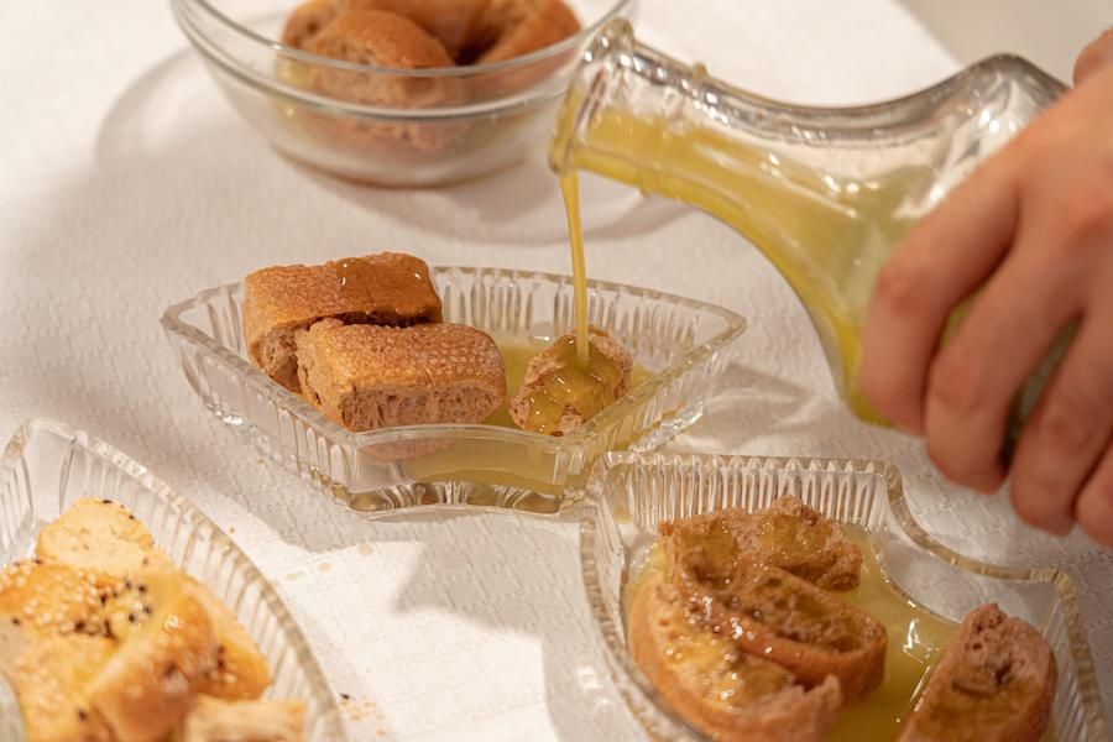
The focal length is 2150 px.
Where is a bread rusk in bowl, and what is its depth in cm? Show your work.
Pixel: (332, 299)
Edge pixels: (245, 327), (428, 275)
Size in the image = sqrt((428 - 245)^2 + (327 - 275)^2) = 190 px
Real size: about 5.7 cm
Distance = focal length * real size / size in the image = 2150 * 5.7 / 190 = 64.5 cm
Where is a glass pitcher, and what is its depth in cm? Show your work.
Pixel: (799, 170)
Edge pixels: (562, 114), (1062, 340)
Size in the image = sqrt((1062 - 562)^2 + (340 - 114)^2) = 549 px
Real size: about 14.5 cm
Distance = focal length * real size / size in the image = 2150 * 14.5 / 549 = 56.8 cm
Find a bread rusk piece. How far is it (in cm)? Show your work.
Pixel: (779, 614)
Edge pixels: (660, 539), (883, 673)
Size in the image = sqrt((883 - 660)^2 + (673 - 539)^2) = 260 px
Real size: about 6.8 cm
Distance = focal length * real size / size in the image = 2150 * 6.8 / 260 = 56.2 cm
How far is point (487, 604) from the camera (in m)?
0.597
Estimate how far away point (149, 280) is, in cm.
71.0
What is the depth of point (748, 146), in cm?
57.2
